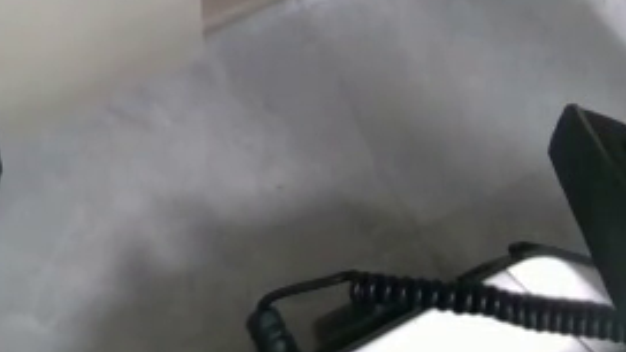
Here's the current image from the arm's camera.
Please tell me the depth of the surface at (24, 346) as seen from the camera. Answer: 697 millimetres
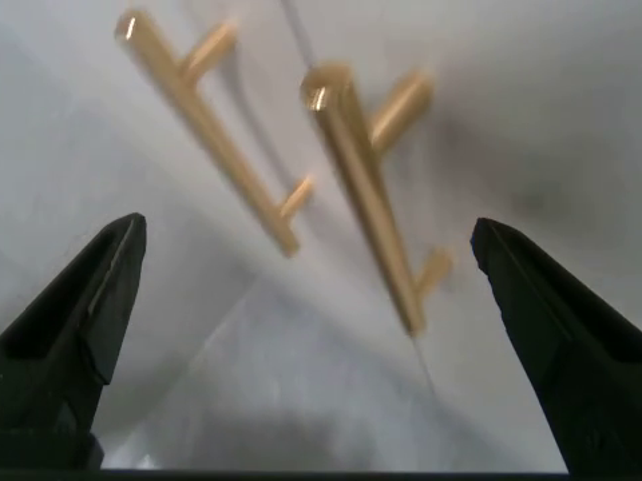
Please tell me the depth of the surface at (147, 366) as seen from the camera. Answer: 823 millimetres
